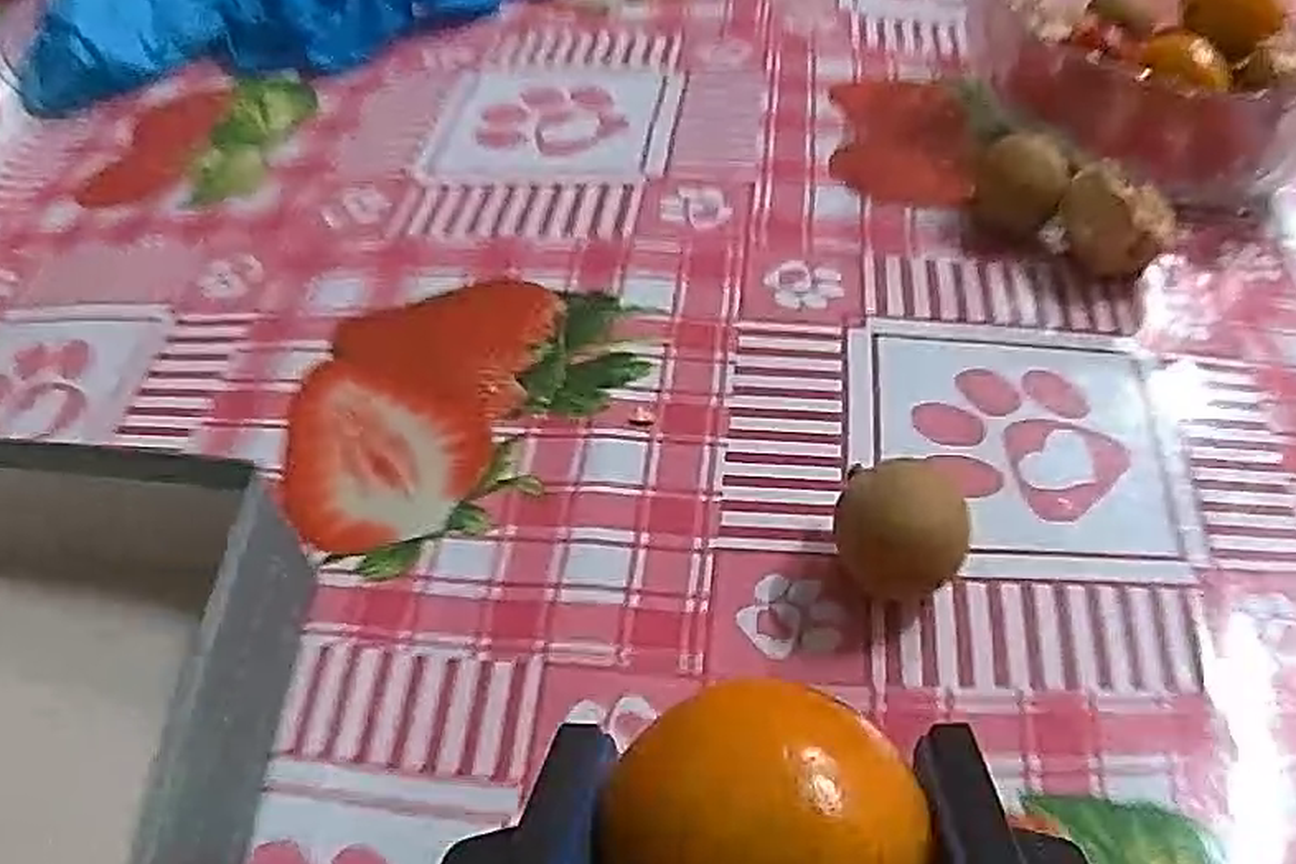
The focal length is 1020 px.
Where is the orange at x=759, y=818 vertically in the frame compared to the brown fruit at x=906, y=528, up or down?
down
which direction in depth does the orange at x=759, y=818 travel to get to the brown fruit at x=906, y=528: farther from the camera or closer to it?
farther
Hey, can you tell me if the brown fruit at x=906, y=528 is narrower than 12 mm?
no
